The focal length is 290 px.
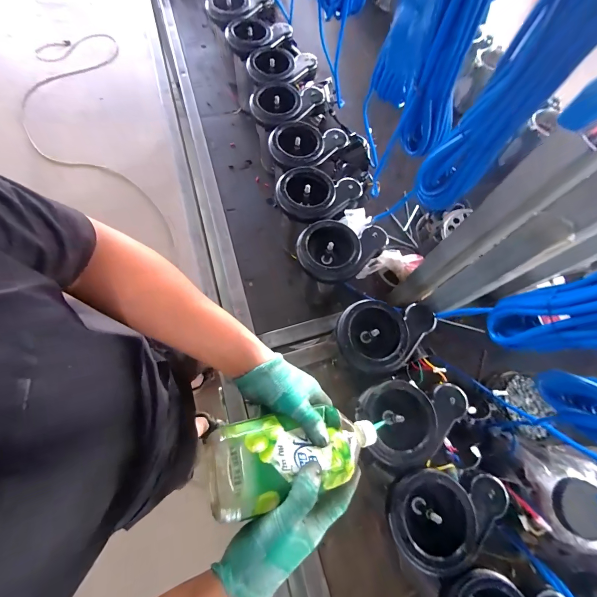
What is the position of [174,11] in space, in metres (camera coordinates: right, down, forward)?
(-0.448, -1.037, 1.039)

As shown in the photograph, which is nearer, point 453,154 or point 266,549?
point 266,549

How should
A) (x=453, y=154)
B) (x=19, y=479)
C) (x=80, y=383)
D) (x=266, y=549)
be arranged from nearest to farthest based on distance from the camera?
(x=19, y=479)
(x=80, y=383)
(x=266, y=549)
(x=453, y=154)

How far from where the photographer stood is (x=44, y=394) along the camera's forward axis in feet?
0.673

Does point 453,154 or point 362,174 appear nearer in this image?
point 453,154

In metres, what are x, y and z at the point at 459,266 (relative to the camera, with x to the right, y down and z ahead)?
(0.231, -0.046, 0.413)

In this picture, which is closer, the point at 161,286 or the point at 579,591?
the point at 161,286

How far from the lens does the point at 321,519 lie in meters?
0.318

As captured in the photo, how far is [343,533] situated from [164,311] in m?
0.559

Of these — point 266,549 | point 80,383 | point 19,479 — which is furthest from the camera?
point 266,549

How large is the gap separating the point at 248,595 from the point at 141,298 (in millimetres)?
307

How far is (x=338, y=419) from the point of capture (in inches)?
14.78

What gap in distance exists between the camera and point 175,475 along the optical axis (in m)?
0.582

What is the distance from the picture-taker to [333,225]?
0.530 metres

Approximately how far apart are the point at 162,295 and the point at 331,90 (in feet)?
2.697

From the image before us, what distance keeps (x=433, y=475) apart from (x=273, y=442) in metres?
0.243

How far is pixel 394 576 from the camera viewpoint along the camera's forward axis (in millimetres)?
503

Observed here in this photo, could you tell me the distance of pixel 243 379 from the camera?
0.366 meters

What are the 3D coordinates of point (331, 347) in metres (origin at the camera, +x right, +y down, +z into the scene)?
(0.072, 0.105, 0.620)

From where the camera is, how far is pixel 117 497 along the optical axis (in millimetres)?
272

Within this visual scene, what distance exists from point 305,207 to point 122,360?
1.291 ft

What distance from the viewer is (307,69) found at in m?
0.692

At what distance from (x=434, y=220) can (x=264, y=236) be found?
1.349 ft
